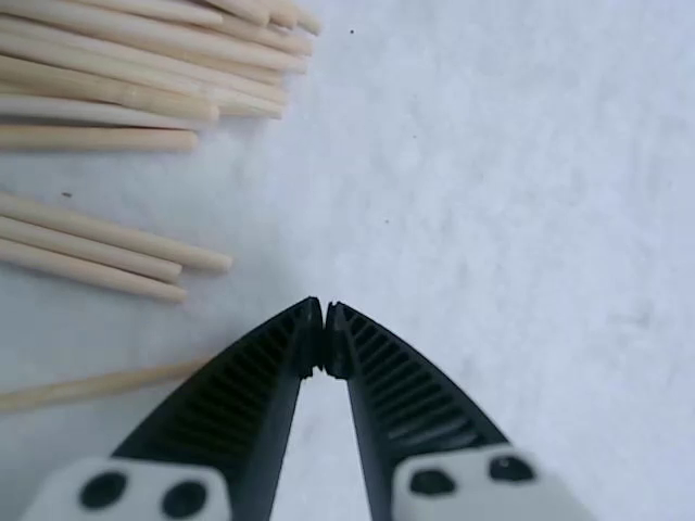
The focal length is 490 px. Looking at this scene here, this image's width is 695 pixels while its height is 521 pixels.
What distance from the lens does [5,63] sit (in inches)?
5.38

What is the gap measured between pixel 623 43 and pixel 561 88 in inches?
1.47

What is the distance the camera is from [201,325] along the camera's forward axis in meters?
0.152

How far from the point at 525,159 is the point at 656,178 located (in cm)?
6.1

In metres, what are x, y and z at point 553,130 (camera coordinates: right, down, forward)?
(0.076, -0.051, 0.191)

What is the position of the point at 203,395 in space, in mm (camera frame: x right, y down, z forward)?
(-32, 28, 100)

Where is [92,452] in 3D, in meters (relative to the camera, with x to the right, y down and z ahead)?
(-0.076, 0.055, 0.141)

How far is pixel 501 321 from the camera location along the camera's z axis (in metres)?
0.180

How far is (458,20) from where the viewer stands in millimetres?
185

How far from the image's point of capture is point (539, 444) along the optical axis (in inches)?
7.21

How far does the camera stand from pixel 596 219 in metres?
0.193

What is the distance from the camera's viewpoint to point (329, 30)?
17.1 cm

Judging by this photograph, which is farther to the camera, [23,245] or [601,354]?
[601,354]

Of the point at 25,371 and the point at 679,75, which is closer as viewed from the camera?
the point at 25,371

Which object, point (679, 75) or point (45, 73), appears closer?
point (45, 73)

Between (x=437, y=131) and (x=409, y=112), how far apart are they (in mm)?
12

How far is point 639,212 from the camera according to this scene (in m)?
0.199

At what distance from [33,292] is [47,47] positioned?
0.071 m

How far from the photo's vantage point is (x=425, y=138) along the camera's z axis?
17.7cm

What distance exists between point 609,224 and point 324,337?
13.0cm

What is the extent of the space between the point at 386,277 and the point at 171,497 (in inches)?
4.17
